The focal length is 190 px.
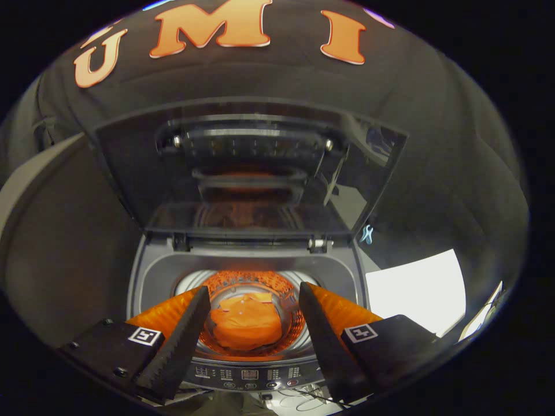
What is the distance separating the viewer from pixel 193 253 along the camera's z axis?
271 mm

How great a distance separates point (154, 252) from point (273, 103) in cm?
30.2

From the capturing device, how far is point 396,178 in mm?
802

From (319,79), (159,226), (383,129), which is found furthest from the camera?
(319,79)

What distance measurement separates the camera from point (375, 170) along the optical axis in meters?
0.204

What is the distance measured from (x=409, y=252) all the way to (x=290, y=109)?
47.71 inches

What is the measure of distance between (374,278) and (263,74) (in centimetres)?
65.6

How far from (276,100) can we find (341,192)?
0.147 meters

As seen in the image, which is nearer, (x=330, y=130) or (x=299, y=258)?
(x=330, y=130)

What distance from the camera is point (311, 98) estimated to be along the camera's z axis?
0.498 m

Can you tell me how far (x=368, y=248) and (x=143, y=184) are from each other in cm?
138.0

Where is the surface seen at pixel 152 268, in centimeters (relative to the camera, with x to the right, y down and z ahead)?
(-19.1, 10.8, 23.1)

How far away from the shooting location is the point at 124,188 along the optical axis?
0.184m

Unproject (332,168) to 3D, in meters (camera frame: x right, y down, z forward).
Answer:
(0.061, -0.050, 0.199)

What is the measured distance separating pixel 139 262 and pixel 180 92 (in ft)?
1.773

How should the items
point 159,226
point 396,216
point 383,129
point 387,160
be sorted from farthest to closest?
point 396,216, point 159,226, point 387,160, point 383,129

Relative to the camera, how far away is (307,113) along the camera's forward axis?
0.470ft

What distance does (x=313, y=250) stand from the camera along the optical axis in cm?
29.4

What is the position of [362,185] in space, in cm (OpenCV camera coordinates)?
(10.9, -3.3, 22.3)

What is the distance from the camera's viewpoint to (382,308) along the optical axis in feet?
0.942

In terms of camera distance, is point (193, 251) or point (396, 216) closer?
point (193, 251)

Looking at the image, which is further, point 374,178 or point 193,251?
point 193,251

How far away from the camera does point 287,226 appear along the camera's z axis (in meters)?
0.274
